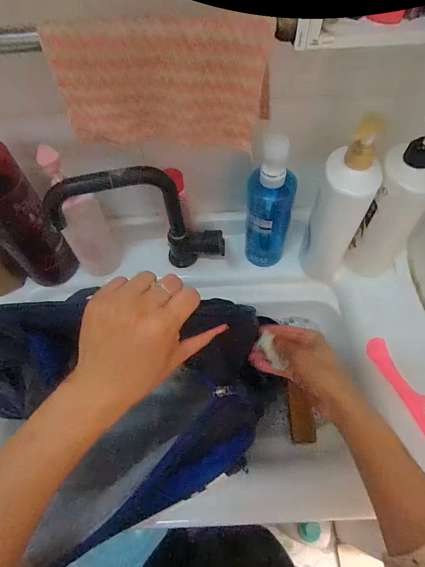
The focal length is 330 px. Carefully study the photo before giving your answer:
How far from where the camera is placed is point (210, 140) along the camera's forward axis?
0.39m

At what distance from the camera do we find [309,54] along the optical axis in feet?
1.37

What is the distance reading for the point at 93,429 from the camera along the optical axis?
0.25m

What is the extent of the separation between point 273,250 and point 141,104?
12.81 inches

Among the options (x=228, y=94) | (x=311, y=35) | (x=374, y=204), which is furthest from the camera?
(x=374, y=204)

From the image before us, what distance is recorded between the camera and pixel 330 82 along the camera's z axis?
0.42 m

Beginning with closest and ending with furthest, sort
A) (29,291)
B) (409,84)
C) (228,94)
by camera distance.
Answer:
(228,94), (409,84), (29,291)

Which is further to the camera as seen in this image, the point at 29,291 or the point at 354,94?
the point at 29,291

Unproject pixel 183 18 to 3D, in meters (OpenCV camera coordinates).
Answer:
(-0.025, -0.230, 0.291)

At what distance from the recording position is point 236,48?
30.8 centimetres

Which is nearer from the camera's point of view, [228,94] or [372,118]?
[228,94]

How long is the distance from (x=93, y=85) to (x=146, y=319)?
242mm

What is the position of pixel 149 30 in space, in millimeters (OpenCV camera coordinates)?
(-55, -222, 294)

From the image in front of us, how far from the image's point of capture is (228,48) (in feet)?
1.01

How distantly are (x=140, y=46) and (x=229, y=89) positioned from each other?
92 millimetres

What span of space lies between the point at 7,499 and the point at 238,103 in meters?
0.39

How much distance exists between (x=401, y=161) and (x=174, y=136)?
29.1 centimetres

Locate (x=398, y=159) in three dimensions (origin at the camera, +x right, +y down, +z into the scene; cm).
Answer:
(23.9, -15.9, 43.0)

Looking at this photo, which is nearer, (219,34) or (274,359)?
(219,34)

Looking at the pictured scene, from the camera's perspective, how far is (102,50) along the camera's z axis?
0.30 metres

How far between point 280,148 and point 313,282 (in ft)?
0.86

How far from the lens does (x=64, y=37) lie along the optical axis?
292 millimetres

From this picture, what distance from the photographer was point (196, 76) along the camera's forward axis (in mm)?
324
